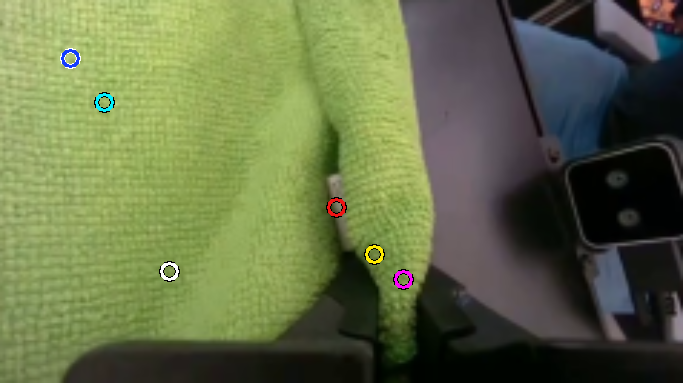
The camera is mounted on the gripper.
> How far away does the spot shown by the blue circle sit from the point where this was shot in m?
approx. 0.085 metres
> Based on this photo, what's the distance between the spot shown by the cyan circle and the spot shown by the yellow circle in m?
approx. 0.070 metres
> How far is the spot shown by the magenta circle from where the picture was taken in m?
approx. 0.079 metres
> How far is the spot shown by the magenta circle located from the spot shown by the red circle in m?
approx. 0.027 metres
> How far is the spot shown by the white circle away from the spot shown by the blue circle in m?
approx. 0.052 metres
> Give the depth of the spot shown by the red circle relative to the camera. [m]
approx. 0.097 metres
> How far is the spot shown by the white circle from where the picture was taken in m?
approx. 0.088 metres
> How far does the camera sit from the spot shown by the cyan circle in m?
approx. 0.087 metres
